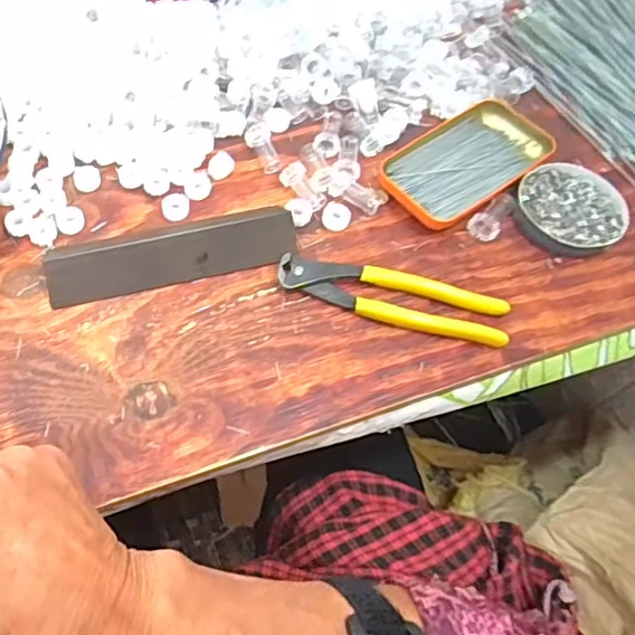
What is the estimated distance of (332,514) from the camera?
1.888 feet

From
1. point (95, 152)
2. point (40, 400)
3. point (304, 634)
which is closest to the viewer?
point (304, 634)

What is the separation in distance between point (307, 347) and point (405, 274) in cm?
9.4

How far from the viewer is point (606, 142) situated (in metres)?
0.62

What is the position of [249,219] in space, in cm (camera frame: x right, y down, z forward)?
(-5.6, -7.8, 48.7)

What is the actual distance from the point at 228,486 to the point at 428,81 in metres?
0.70

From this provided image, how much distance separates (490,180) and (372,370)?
202 millimetres

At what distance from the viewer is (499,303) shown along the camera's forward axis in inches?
19.51

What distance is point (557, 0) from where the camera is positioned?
26.14 inches

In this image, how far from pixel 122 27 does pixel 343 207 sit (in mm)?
264

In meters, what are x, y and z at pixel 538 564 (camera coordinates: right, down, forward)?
(0.180, 0.211, 0.620)

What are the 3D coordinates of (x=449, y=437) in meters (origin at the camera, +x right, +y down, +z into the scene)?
(0.228, 0.219, 1.279)

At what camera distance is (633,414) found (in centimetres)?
110.8

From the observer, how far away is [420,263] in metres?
0.52

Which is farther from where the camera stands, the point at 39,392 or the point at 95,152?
the point at 95,152

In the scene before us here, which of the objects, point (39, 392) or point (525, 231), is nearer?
point (39, 392)

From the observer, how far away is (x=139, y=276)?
462 mm

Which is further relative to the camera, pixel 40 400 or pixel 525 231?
pixel 525 231

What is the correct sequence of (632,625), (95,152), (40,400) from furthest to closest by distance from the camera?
(632,625) > (95,152) > (40,400)

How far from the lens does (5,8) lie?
54.3cm

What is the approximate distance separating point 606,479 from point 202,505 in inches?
23.10

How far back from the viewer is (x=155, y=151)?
51.4cm

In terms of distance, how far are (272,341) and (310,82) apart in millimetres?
254
